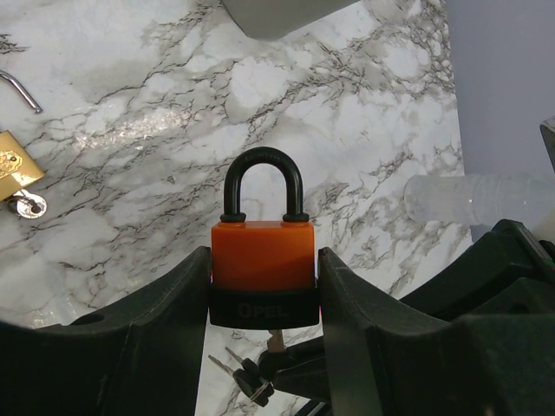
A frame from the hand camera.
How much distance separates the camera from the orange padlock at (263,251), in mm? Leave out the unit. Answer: 132
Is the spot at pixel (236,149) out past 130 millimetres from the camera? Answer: yes
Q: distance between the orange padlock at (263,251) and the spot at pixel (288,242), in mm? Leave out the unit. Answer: 10
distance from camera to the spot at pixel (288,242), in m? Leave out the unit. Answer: 0.132
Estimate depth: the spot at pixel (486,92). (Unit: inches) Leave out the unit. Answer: 21.5
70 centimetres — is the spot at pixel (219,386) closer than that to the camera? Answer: yes
